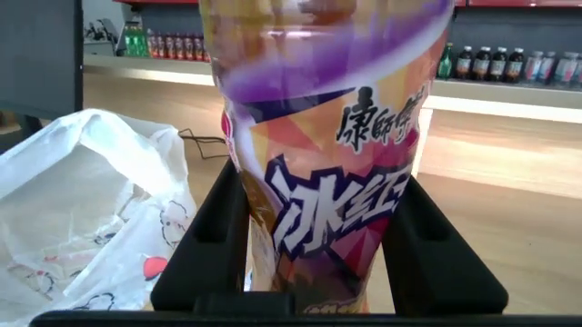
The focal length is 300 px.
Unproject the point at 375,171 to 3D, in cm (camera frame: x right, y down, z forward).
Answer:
(2.1, 0.2, 7.4)

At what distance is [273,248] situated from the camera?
9.0 centimetres

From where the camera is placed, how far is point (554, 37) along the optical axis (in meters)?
1.509

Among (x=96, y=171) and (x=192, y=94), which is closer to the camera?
(x=96, y=171)

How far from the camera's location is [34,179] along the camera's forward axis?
0.378 m

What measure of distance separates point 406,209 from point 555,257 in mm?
396

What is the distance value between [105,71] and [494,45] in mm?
1877

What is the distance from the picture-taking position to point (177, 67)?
0.578 m

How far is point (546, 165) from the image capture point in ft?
1.481

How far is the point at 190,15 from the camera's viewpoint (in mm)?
2027

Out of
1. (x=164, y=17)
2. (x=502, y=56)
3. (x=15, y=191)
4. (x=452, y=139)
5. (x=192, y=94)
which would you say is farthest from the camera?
(x=164, y=17)

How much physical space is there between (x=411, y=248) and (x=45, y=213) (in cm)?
47.8

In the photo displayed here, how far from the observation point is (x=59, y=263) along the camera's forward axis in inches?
13.32

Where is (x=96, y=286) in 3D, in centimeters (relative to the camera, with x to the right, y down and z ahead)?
(-17.4, 11.0, 26.5)

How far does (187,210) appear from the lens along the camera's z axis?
0.351 meters

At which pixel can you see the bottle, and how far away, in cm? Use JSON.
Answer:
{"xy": [328, 163], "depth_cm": 7.0}

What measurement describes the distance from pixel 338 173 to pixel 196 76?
508mm
